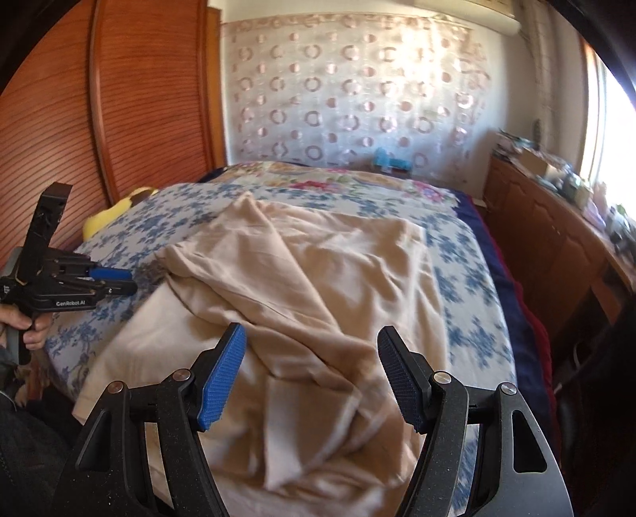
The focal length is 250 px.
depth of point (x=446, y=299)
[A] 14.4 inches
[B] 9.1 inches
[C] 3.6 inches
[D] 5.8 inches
[B]
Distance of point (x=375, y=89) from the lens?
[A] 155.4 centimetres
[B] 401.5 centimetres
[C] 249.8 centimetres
[A]
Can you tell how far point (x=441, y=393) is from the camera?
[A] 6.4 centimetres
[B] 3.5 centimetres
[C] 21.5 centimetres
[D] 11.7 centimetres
[A]
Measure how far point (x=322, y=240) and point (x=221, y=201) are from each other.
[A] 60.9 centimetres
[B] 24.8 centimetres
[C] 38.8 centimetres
[B]
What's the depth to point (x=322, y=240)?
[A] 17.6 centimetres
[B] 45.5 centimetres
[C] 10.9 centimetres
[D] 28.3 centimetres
[D]
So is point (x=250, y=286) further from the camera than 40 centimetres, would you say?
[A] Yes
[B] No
[B]
